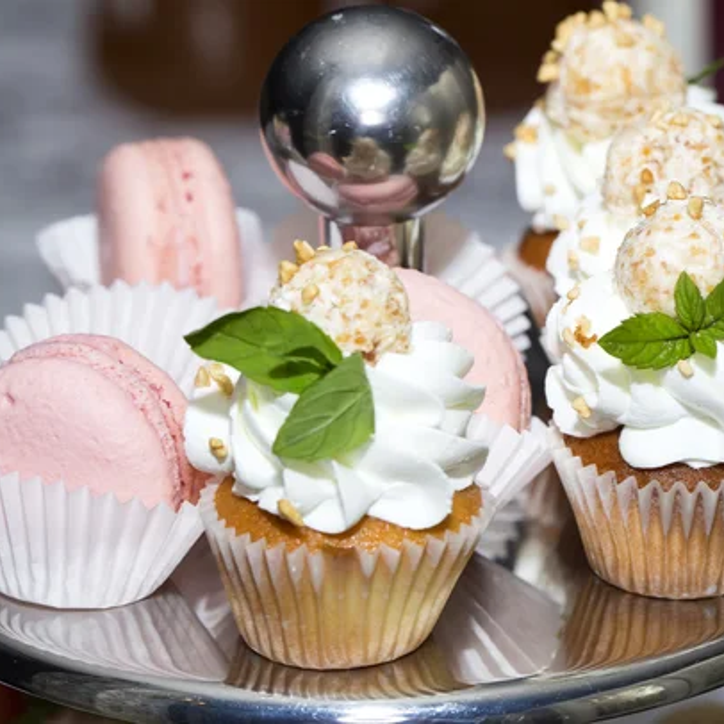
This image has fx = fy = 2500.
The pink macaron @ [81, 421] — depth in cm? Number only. 44.1
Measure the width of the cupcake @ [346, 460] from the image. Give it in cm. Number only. 6.0
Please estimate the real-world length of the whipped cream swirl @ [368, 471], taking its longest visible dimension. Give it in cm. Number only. 4.7
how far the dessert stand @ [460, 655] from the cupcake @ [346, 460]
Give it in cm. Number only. 4.1
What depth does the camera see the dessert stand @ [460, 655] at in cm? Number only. 43.1
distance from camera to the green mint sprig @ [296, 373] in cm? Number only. 41.3
